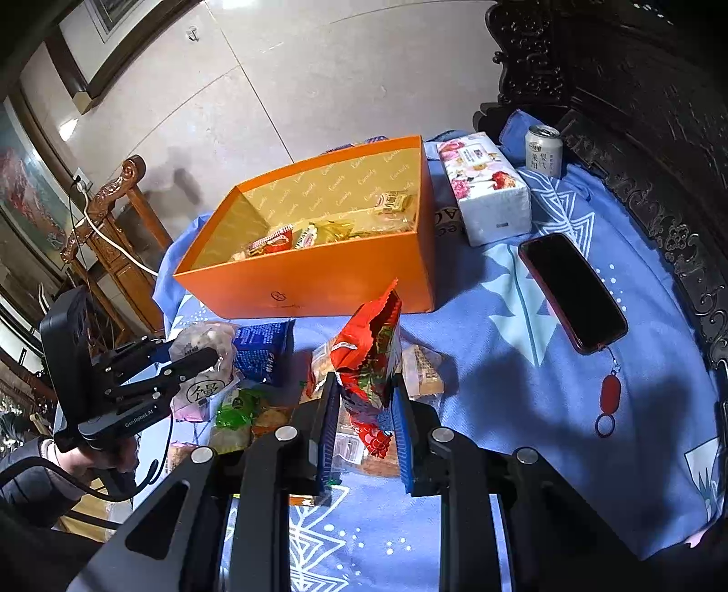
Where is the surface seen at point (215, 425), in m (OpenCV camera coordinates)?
(-0.180, 0.138, 0.283)

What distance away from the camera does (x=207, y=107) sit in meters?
0.408

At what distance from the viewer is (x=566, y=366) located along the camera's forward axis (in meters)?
0.219

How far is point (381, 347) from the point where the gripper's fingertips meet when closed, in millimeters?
29

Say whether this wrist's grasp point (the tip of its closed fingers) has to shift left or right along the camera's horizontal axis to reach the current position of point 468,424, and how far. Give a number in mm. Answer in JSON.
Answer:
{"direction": "right", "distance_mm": 91}

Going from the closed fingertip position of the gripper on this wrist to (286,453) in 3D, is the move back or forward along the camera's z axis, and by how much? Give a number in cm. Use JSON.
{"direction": "back", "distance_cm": 5.8}

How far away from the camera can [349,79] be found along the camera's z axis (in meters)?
0.391

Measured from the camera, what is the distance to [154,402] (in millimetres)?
148

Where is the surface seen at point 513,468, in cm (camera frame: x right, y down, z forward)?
(4.1, 4.3, 6.0)

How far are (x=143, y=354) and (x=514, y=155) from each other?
1.960 ft

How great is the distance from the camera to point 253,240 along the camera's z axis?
19.12 inches

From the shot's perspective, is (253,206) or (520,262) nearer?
(520,262)

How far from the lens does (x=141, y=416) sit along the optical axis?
0.140 metres

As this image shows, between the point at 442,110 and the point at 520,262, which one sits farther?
the point at 442,110

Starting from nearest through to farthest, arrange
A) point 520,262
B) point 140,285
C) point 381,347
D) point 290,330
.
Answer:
point 381,347, point 520,262, point 290,330, point 140,285

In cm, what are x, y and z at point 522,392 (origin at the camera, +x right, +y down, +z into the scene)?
(14.4, 7.5, 22.2)

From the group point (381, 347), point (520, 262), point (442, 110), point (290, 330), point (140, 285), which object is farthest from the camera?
point (140, 285)

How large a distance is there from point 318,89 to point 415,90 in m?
0.183

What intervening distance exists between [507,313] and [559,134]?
0.323 meters

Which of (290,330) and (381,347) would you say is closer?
(381,347)

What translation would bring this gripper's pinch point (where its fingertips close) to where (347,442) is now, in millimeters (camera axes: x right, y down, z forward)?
(-16, 75, 90)

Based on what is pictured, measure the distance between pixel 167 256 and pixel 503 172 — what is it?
672 mm

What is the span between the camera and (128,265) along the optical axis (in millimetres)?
583

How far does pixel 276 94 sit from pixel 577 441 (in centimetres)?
69.0

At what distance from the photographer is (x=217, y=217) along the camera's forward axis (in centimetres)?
40.3

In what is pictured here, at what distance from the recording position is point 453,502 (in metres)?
0.050

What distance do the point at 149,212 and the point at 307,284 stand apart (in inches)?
19.60
